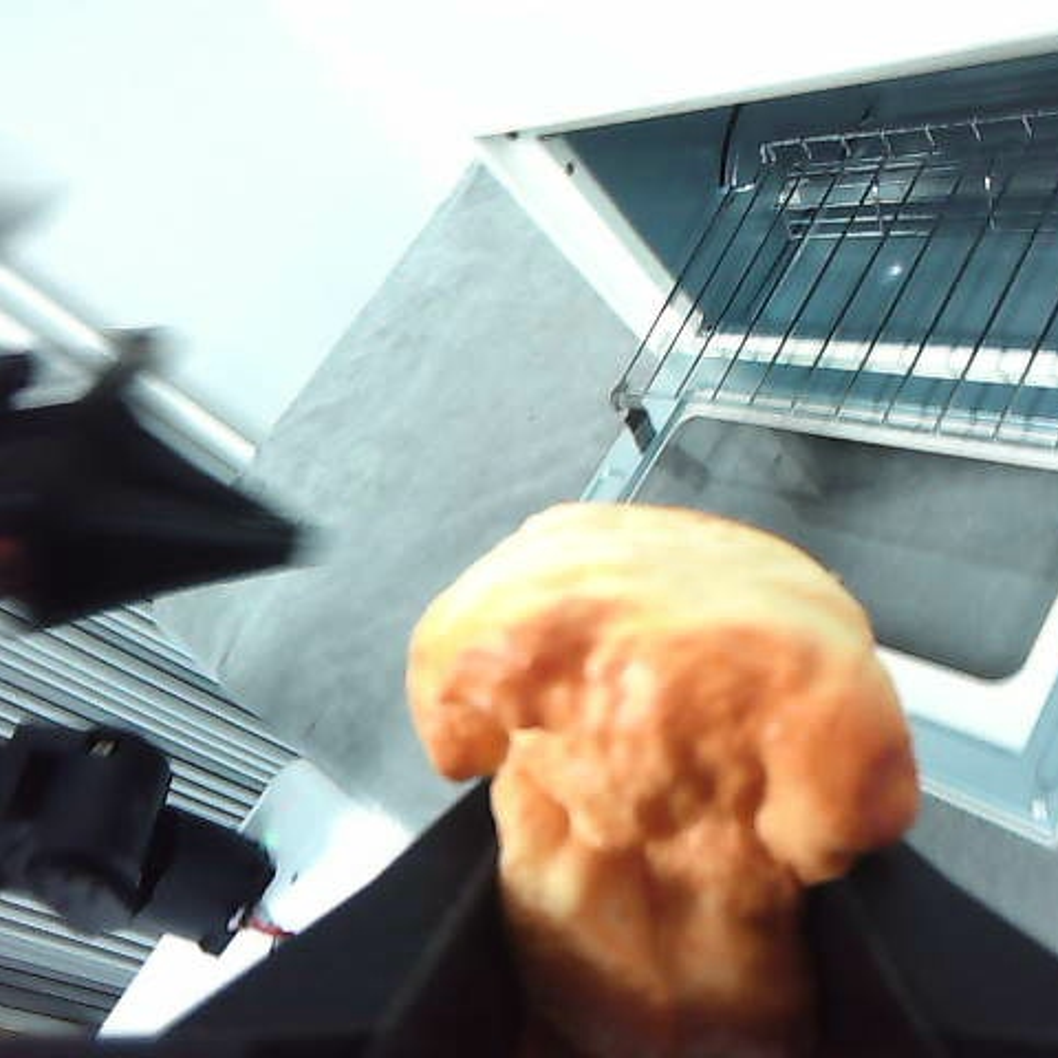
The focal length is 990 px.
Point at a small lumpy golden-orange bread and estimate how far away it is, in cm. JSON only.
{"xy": [664, 728], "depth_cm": 8.0}
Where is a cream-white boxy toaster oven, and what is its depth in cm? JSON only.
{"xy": [810, 58], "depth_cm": 30.3}
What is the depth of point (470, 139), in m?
0.45
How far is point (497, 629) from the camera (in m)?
0.09
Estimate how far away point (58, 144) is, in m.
1.32
